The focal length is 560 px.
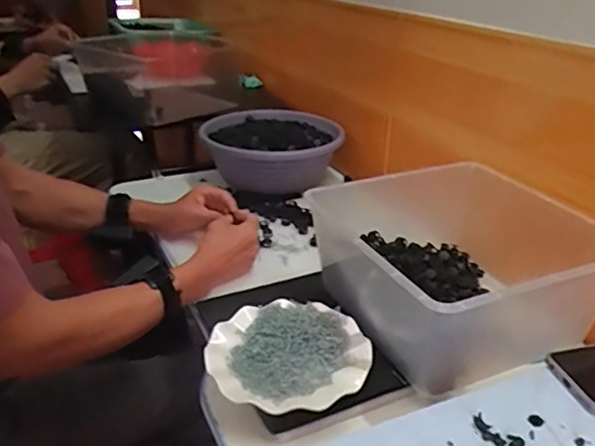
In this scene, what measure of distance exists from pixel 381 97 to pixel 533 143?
0.919 ft

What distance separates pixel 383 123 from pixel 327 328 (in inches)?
19.84

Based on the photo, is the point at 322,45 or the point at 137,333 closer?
the point at 137,333

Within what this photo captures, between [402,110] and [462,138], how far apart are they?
12.5 cm

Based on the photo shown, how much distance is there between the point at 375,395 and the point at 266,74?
1.074m

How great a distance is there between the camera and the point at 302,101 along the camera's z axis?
162.2cm

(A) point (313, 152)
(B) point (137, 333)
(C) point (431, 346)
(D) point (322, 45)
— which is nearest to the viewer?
(C) point (431, 346)

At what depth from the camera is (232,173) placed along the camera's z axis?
1.130 m

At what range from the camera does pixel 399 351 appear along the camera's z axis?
63.9 cm

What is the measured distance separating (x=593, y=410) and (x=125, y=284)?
548 mm

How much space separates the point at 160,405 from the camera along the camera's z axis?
828 millimetres

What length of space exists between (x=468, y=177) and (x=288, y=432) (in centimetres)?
45.4

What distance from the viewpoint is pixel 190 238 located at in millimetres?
970

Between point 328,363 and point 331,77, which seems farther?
point 331,77

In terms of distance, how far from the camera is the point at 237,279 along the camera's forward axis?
820 mm

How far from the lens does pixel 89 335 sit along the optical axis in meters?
0.637

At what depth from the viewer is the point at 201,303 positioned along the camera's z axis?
78.0cm

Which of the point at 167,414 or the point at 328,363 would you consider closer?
the point at 328,363

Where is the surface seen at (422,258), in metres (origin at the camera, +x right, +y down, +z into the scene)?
(0.177, 0.051, 0.801)

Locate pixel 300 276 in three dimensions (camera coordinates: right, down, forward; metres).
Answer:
(0.004, 0.080, 0.836)

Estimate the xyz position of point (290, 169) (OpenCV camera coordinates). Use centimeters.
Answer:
(-1.2, -10.1, 105.7)

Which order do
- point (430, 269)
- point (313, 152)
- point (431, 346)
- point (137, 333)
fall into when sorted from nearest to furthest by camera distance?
point (431, 346) < point (137, 333) < point (430, 269) < point (313, 152)

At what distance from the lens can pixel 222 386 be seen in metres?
0.588
